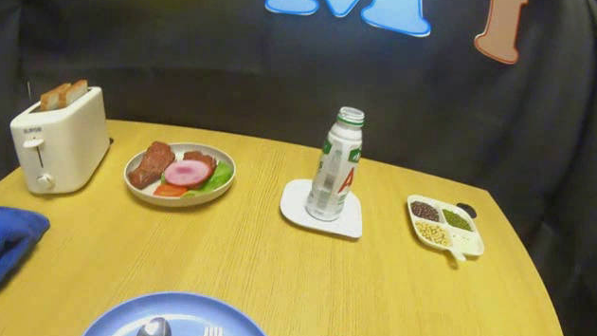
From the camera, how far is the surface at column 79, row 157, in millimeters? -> Roughly 438 millimeters.
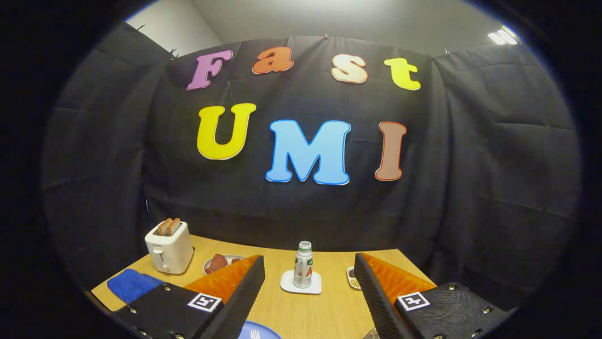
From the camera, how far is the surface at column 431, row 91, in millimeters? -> Roughly 697 millimeters.
